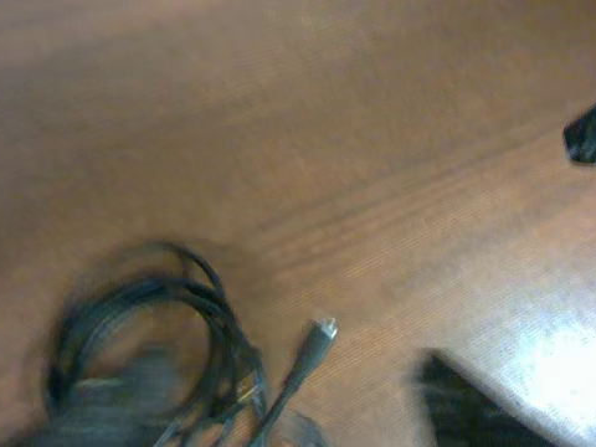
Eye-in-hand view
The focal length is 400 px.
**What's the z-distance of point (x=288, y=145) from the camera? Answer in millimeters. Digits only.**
352

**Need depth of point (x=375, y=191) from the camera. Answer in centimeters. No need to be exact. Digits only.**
35

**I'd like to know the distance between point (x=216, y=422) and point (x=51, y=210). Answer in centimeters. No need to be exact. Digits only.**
20

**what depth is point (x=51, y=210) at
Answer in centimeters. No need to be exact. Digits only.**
31

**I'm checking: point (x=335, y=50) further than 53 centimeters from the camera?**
no

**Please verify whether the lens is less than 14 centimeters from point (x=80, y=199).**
no

